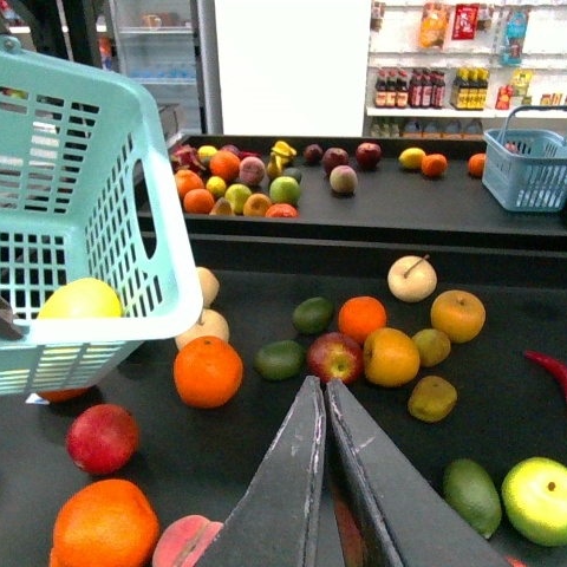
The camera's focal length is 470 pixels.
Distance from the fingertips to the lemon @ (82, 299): 358 mm.
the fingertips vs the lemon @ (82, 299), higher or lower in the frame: Lower.
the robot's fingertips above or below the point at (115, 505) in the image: Above.
